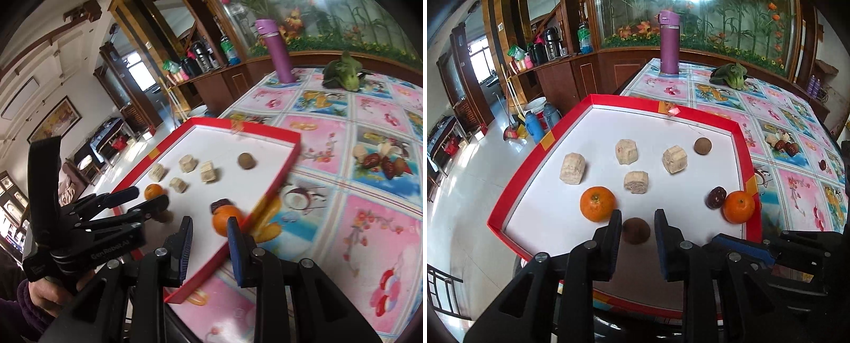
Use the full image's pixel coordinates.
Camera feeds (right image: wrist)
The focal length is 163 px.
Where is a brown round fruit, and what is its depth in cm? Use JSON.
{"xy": [636, 230], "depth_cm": 13.6}
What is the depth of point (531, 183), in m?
0.172
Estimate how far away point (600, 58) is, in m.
1.100
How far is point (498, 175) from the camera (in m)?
1.213
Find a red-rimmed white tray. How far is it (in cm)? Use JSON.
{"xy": [514, 184], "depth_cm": 14.7}
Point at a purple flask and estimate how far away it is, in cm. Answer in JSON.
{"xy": [669, 41], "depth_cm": 36.0}
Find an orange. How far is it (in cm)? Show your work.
Position in the image: (598, 203)
Edge pixels: (587, 219), (607, 188)
Size in the image = √((607 − 587)² + (219 − 188)²) = 37 px
Real size ≈ 3.2 cm
Depth = focal length × real size / size in the image = 163 × 3.2 / 37 = 14.1 cm
